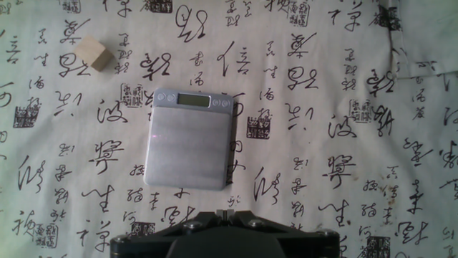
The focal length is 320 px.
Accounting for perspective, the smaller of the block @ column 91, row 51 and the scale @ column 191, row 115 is the block.
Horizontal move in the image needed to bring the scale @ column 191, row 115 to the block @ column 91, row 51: left.
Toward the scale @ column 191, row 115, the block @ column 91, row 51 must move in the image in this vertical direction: down.
